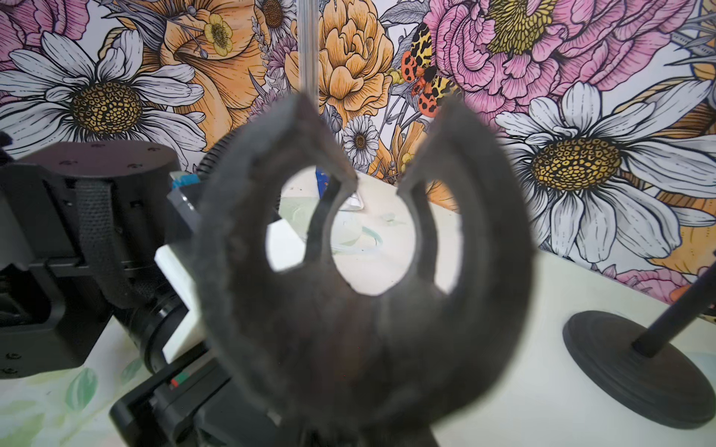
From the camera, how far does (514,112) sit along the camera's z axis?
1.378ft

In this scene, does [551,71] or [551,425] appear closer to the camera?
[551,425]

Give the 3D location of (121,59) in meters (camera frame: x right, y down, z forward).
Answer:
(-0.398, -0.282, 0.433)

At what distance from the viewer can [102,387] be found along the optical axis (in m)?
0.204

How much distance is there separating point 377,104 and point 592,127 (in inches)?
15.46

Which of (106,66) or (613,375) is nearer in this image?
(613,375)

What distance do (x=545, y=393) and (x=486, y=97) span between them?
421 millimetres

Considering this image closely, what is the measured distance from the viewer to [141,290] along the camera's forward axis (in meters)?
0.146

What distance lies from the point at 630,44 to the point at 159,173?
20.73 inches

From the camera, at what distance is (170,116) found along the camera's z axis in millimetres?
510

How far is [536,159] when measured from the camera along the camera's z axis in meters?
0.422

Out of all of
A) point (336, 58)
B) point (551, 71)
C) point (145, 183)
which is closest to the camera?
point (145, 183)

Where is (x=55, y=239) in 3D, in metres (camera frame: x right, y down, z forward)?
(-0.154, 0.002, 0.130)

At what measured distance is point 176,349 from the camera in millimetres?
117

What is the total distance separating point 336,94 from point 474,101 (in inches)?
14.14

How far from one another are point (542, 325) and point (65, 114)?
76.2 cm

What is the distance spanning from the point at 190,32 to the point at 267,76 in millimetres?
169

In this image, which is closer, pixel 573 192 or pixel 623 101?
pixel 623 101

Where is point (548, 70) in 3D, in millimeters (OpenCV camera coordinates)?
(294, -228, 375)

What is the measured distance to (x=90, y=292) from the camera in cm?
15.7

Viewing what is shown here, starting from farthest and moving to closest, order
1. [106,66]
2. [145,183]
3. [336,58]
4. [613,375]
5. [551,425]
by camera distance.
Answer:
[336,58] → [106,66] → [613,375] → [551,425] → [145,183]

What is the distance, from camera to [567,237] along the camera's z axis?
1.408 feet

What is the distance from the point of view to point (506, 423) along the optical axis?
208 mm
